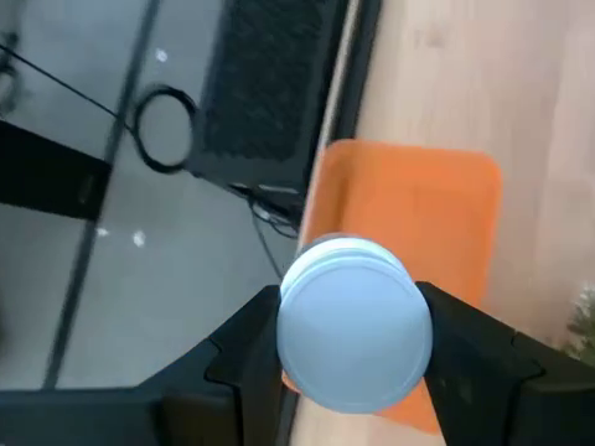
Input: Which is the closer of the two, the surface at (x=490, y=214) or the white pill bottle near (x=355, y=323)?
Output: The white pill bottle near (x=355, y=323).
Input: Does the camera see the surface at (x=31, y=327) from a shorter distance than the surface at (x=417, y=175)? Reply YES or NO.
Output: NO.
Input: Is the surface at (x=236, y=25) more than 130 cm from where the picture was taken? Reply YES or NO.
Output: NO.
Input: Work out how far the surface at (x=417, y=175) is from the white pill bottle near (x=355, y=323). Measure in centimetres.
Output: 26.5 cm.
